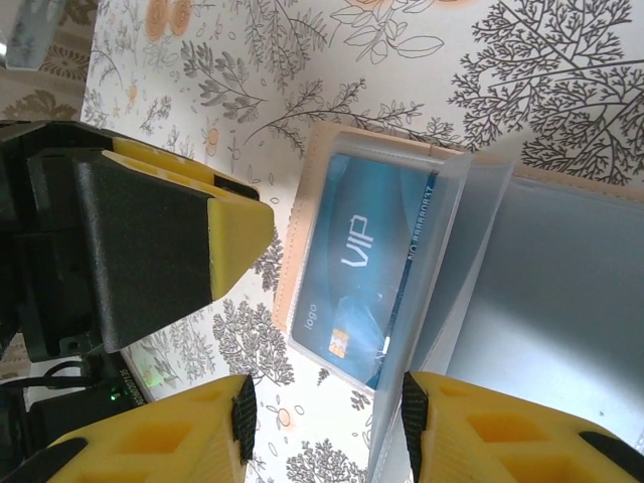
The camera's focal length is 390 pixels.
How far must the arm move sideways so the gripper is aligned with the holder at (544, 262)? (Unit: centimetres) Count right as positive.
6.9
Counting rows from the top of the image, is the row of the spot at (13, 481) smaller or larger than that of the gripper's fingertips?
larger
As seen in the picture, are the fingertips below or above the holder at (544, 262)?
below
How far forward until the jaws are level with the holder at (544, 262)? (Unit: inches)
1.5
